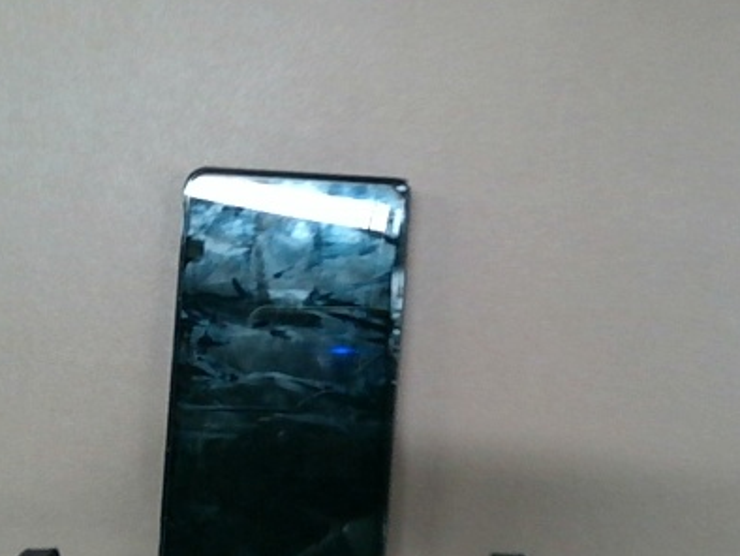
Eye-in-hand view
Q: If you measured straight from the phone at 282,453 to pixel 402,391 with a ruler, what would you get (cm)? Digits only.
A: 4.4
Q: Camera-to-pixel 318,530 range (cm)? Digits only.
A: 22.0
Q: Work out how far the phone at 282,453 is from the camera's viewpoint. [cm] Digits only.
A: 22.1
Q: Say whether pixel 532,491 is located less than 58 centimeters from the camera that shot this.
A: Yep
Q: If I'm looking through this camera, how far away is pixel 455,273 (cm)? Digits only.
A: 23.9
